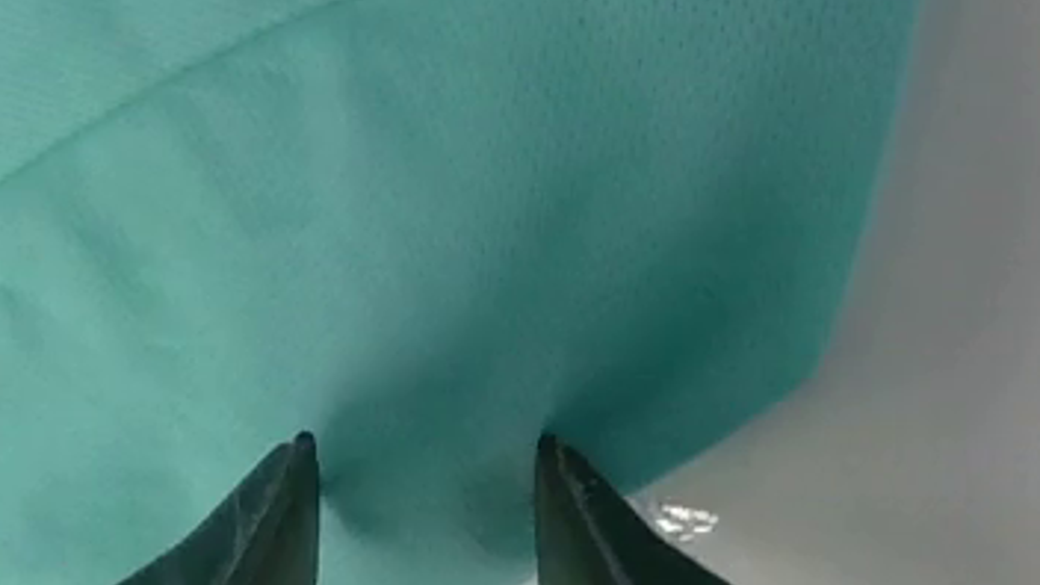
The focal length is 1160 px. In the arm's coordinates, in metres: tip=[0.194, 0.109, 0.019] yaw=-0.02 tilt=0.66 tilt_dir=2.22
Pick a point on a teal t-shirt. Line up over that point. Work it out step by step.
Teal t-shirt: at (172, 33)
Spot straight below the gripper: (439, 457)
Error right in the picture: about -0.039 m
Error up in the picture: about 0.053 m
Picture right, in the arm's axes = (cos(yaw), sin(yaw)) = (cos(-0.02), sin(-0.02)) = (1.000, -0.020)
Picture up, in the arm's axes = (-sin(yaw), cos(yaw)) = (0.020, 1.000)
Move = error right * picture right + error up * picture up = -0.039 * (1.000, -0.020) + 0.053 * (0.020, 1.000) = (-0.038, 0.054) m
New position = tip + move = (0.194, 0.109) + (-0.038, 0.054) = (0.156, 0.163) m
Distance to move = sqrt((-0.038)^2 + 0.054^2) = 0.066 m
Lined up before moving (within 0.02 m)? 0.066 >= 0.02, so no
